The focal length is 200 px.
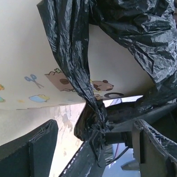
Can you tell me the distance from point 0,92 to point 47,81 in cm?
6.6

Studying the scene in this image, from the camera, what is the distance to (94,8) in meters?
0.12

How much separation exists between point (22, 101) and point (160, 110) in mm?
168

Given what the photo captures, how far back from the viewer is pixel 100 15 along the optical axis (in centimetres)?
12.4

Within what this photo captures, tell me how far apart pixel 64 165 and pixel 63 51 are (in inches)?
13.56

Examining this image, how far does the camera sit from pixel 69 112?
0.47 meters

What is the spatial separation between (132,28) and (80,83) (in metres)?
0.05

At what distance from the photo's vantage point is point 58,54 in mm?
128

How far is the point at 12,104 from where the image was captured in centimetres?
24.6

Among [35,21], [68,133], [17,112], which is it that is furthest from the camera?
[68,133]

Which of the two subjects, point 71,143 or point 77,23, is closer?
point 77,23

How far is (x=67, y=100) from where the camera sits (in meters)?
0.22

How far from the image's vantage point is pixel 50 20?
0.12m

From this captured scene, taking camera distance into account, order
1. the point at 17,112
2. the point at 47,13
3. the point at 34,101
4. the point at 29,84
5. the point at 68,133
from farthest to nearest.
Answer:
the point at 68,133 > the point at 17,112 > the point at 34,101 > the point at 29,84 > the point at 47,13

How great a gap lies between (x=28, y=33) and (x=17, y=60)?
0.105 feet

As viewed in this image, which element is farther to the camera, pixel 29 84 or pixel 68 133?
pixel 68 133

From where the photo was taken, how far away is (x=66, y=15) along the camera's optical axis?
117 mm

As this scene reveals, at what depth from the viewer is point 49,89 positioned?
20.2cm

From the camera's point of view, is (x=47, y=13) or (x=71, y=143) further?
(x=71, y=143)

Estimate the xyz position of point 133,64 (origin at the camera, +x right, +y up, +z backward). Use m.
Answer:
(0.036, 0.019, -0.153)

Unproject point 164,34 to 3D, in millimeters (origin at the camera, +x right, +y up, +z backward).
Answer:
(50, 36, -125)

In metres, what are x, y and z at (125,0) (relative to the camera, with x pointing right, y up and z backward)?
(0.022, 0.053, -0.116)

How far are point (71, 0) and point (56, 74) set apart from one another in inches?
3.12
